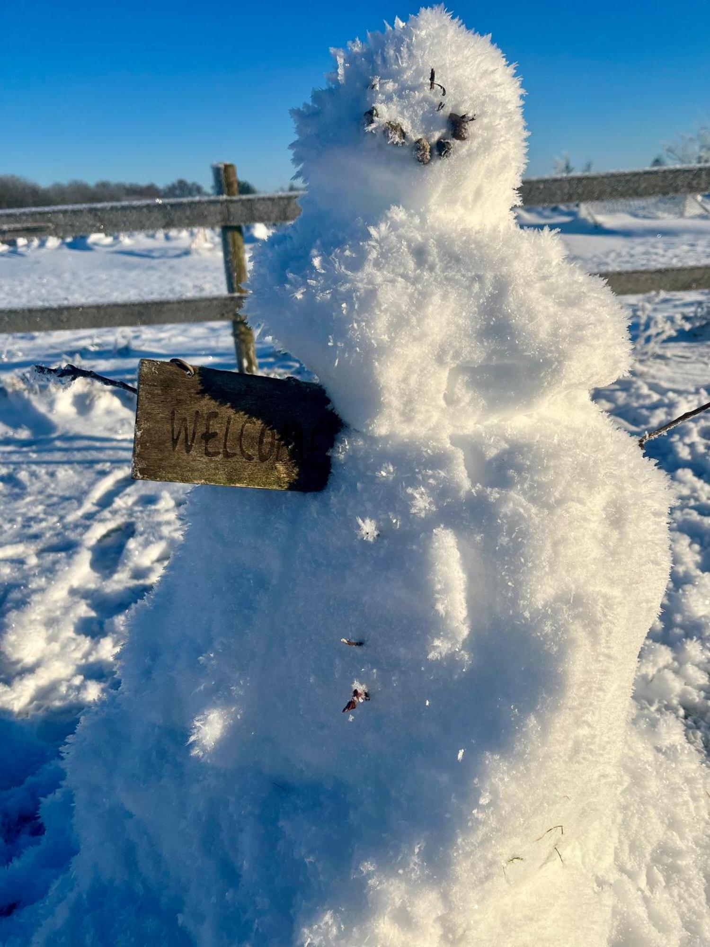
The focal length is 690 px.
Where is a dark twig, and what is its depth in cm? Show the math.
Pixel: (83, 374)
Edges: (35, 365), (137, 389)
Size in the image = √((137 - 35)² + (389 - 365)²) = 105 px
Physical size ≈ 13.7 cm
Distance from the camera = focal length · physical size / size in the image = 690 · 13.7 / 105 = 90.0 cm
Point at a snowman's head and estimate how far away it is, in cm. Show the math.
Pixel: (414, 126)
Edges: (293, 148), (519, 105)
Size in the image = √((519 - 293)² + (148 - 105)²) = 230 px
Physical size ≈ 27.3 cm
Distance from the camera = focal length · physical size / size in the image = 690 · 27.3 / 230 = 81.9 cm
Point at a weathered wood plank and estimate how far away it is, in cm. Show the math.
Pixel: (232, 429)
Edges: (135, 415), (332, 442)
Size in the image = √((332 - 135)² + (442 - 415)²) = 199 px
Physical size ≈ 25.2 cm
Distance from the camera = focal length · physical size / size in the image = 690 · 25.2 / 199 = 87.4 cm
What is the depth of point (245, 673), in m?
0.898
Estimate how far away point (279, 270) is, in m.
0.846
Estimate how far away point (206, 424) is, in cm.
87.2
